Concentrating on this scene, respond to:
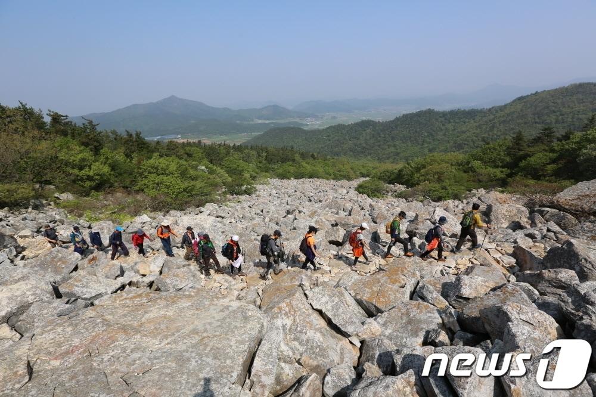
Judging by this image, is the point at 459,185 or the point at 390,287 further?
the point at 459,185

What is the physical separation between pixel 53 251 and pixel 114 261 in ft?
5.15

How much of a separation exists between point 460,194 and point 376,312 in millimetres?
18575

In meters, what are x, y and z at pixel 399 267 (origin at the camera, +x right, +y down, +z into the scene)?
(2.67, 1.84, 7.36)

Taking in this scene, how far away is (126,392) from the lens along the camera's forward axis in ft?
12.4

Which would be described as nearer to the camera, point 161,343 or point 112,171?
point 161,343

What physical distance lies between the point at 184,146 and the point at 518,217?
150ft

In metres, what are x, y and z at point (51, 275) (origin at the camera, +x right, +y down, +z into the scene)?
(-6.50, 2.02, 7.34)

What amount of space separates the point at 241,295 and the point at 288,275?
1400mm

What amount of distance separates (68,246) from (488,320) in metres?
13.4

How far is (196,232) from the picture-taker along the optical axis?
445 inches

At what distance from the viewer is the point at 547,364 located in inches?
133

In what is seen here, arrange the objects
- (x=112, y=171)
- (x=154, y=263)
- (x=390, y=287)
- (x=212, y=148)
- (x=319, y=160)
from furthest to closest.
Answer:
(x=319, y=160) → (x=212, y=148) → (x=112, y=171) → (x=154, y=263) → (x=390, y=287)

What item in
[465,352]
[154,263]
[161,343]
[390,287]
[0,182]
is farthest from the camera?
[0,182]

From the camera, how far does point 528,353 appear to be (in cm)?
360

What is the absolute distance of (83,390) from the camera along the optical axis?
12.4ft

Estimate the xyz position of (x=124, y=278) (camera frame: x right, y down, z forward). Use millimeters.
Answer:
(-4479, 2051, 7176)

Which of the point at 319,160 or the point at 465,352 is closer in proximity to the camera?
the point at 465,352

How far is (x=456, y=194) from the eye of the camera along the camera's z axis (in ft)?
69.2

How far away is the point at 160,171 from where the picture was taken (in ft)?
69.3

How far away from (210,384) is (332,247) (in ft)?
22.3

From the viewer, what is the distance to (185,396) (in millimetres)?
3791

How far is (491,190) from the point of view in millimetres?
22750
